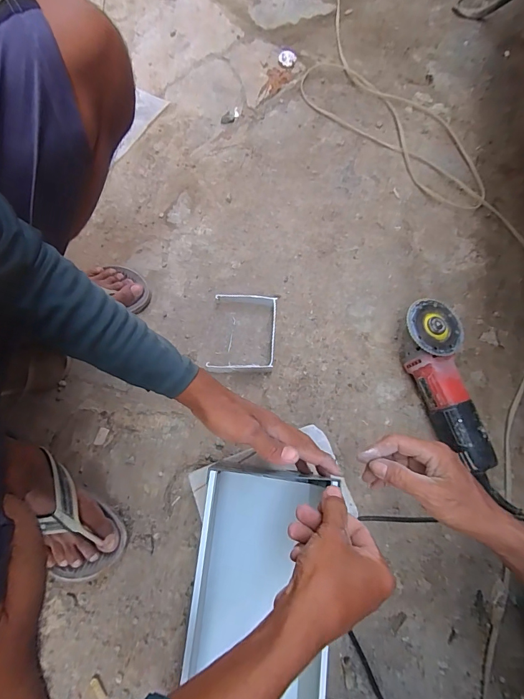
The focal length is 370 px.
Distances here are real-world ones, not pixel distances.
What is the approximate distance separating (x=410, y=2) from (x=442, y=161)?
0.440 metres

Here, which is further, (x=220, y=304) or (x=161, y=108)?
(x=161, y=108)

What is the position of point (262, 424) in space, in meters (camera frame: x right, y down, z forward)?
(0.000, 0.079, 0.398)

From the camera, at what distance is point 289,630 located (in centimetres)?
27.9

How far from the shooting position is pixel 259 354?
2.107ft

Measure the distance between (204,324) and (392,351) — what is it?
33.3 cm

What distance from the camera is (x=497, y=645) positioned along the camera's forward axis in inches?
20.88

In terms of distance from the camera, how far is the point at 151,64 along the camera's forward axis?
809mm

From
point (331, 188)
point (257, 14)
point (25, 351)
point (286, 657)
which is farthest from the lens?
point (257, 14)

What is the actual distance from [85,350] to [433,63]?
3.174 feet

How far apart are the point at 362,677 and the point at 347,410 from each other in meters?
0.354

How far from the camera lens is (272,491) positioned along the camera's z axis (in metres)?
0.485

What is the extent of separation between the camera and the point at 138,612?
20.59 inches

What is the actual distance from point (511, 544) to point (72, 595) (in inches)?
21.77

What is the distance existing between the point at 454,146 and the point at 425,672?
905 millimetres

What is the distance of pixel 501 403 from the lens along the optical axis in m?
0.633

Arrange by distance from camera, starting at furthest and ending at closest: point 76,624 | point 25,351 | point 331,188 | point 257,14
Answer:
point 257,14 → point 331,188 → point 25,351 → point 76,624

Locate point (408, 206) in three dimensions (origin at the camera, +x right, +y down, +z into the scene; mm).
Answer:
(284, -281, 723)

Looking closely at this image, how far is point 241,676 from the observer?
0.851 feet

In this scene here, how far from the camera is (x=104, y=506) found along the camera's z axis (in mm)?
551

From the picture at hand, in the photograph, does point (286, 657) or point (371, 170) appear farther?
point (371, 170)

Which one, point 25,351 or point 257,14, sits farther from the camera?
point 257,14

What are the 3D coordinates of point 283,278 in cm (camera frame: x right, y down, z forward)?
(3.8, -13.3, 68.0)
